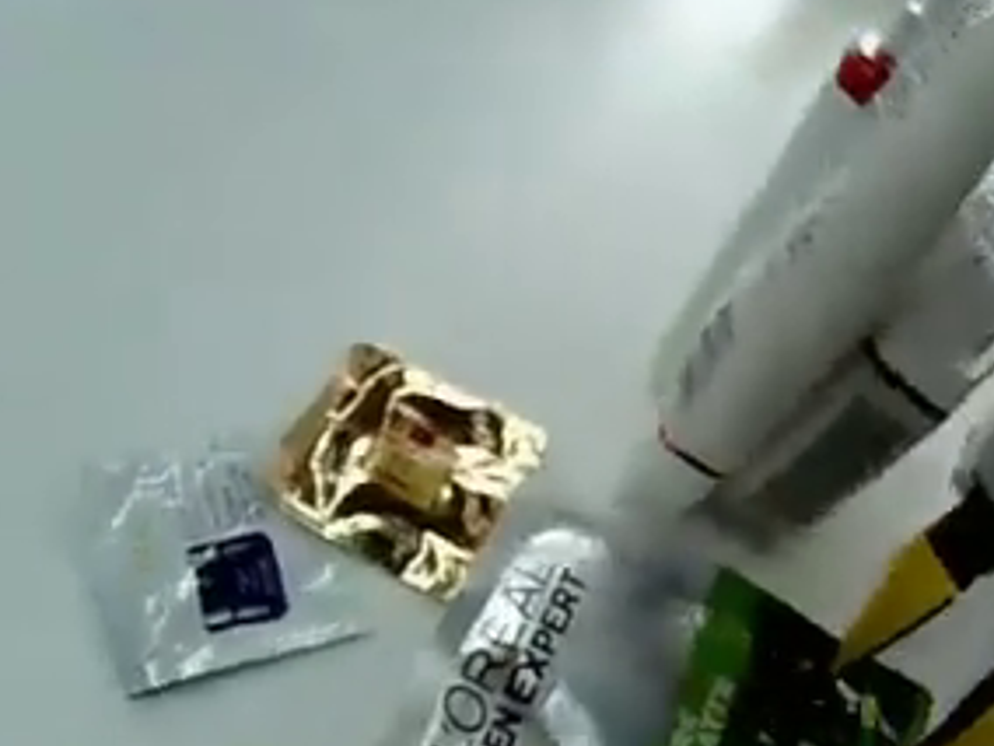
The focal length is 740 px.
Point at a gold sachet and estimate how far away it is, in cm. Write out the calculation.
Pixel: (400, 464)
Edge pixels: (307, 414), (497, 518)
Apparent size = √((497 − 307)² + (518 − 414)²) = 217 px
Actual size ≈ 5.9 cm
Distance = focal length × actual size / apparent size = 740 × 5.9 / 217 = 20.1 cm
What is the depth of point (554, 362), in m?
0.228
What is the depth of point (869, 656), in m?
0.182
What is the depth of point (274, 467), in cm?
19.4
